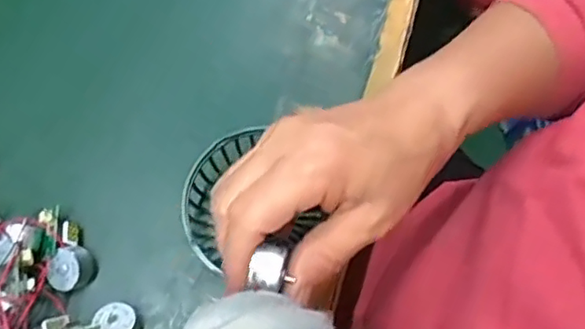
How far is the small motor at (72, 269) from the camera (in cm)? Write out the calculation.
Opposite edges: (47, 270), (96, 270)
True span ≈ 2.8 cm
Span in pixels = 96 - 47 = 49 px
Focal length ≈ 600 px
Distance from the camera = focal length · true span / span in pixels = 600 · 2.8 / 49 = 34.3 cm
